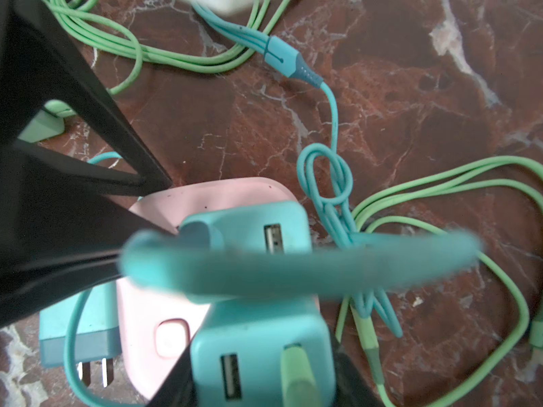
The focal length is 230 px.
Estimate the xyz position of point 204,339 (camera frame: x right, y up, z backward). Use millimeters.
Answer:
(-19, -35, -62)

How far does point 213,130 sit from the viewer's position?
0.151 meters

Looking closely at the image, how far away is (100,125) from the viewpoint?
0.272ft

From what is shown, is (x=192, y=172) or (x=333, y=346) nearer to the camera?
(x=333, y=346)

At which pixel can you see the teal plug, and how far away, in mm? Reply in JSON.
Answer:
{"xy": [254, 328], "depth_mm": 64}

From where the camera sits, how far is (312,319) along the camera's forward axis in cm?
6.5

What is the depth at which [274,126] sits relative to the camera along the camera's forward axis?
0.153 m

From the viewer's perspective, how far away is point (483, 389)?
0.139 meters

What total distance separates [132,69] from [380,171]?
179 millimetres

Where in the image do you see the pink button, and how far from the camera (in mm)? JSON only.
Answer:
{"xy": [169, 339], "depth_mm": 106}

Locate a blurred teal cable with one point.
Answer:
(296, 268)

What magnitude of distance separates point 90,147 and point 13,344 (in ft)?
0.401

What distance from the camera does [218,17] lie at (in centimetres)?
15.2

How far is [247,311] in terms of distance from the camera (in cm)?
6.9

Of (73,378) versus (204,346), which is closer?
(204,346)

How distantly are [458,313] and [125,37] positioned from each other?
10.83 inches

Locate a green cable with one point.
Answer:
[296,376]

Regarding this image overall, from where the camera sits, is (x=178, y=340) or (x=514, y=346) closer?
(x=178, y=340)

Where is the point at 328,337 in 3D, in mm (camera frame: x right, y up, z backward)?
(16, -36, -66)

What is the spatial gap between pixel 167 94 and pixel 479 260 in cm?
22.4

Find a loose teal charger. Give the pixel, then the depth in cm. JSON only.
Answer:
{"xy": [81, 338], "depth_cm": 10.9}

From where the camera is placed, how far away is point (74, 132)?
0.148 meters
